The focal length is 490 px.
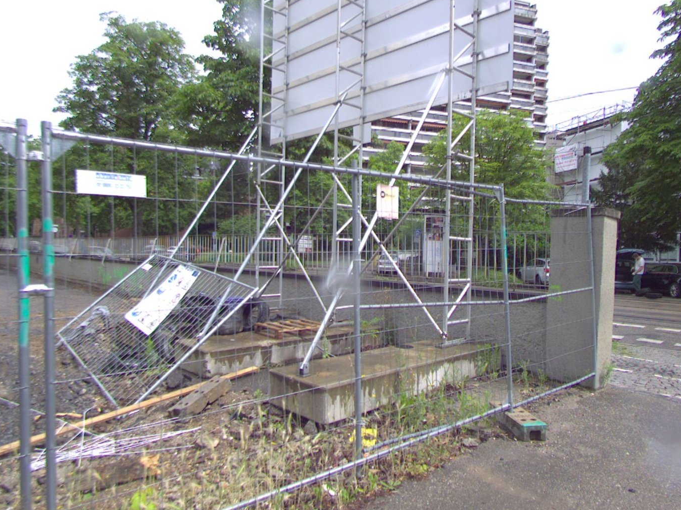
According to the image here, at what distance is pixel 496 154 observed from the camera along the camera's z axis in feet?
97.4

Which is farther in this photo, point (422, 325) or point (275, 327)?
point (422, 325)

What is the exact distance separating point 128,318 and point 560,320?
5511mm

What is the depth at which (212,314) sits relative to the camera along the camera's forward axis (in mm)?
6443

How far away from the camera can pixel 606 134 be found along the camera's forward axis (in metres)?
37.6

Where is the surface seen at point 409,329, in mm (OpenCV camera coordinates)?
(1039, 1066, 7379)

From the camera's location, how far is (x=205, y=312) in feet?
19.9

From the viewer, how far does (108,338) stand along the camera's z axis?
739 cm

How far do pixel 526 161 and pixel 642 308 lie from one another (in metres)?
15.3

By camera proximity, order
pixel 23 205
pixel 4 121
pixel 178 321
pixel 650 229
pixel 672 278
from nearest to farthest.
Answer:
1. pixel 4 121
2. pixel 178 321
3. pixel 672 278
4. pixel 650 229
5. pixel 23 205

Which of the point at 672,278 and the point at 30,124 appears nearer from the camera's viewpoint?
the point at 30,124

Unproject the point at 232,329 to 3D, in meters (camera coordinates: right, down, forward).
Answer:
(-1.39, 0.92, 6.42)

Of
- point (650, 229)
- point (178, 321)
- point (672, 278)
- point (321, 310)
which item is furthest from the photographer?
point (650, 229)

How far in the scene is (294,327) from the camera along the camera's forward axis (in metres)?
6.36

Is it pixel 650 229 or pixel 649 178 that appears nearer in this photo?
pixel 649 178

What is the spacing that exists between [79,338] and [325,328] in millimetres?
3829

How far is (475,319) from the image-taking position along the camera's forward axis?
21.6ft

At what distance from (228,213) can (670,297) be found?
53.1 meters

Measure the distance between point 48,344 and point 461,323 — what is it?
6.18 metres

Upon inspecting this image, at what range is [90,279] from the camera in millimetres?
18469

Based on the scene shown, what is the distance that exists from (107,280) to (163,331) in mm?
12245

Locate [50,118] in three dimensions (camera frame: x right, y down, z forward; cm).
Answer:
(-120, -54, 205)

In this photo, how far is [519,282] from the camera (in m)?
6.22
